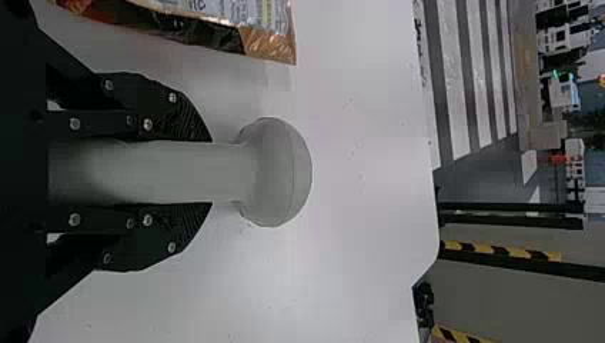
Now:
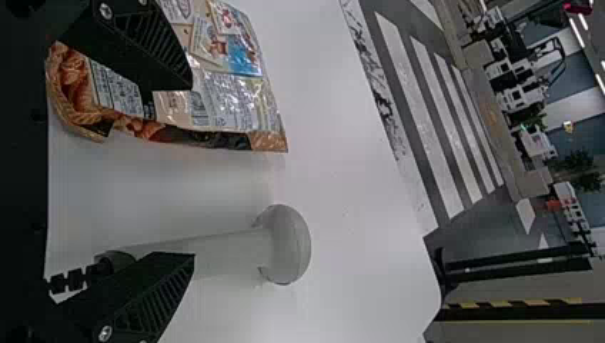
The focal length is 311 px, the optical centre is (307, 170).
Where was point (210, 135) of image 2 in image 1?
[180, 21]
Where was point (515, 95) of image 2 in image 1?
[559, 35]
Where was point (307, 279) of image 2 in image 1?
[299, 226]
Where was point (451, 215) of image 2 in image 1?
[456, 156]
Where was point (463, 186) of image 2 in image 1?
[475, 128]
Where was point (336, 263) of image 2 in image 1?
[335, 209]
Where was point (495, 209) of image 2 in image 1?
[501, 156]
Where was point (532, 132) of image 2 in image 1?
[564, 81]
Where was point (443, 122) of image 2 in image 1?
[472, 56]
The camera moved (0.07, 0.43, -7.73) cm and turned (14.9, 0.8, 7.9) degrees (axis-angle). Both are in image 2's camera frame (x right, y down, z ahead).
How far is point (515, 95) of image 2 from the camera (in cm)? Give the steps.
In image 1: (559, 35)
Lens distortion: small
With the camera's turn undone = (559, 35) rotated by (-14.9, -0.8, -7.9) degrees = (518, 95)
Disparity in x = 518 - 515 = 3 px, too small to triangulate
Estimated depth ≈ 770.7 cm
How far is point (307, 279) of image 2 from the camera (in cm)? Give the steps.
In image 1: (299, 226)
Lens distortion: small
With the camera's turn undone = (299, 226) rotated by (-14.9, -0.8, -7.9) degrees = (308, 316)
Disparity in y = 316 - 279 = 37 px
Pixels from centre = 316 - 170 = 146 px
Depth = (focal length × move down - pixels from centre × move ahead) / disparity = (311 × 0.43 - 146 × (-7.73)) / 37 = (133.73 - (-1128.58)) / 37 = 1262.31 / 37 = 34.1 cm
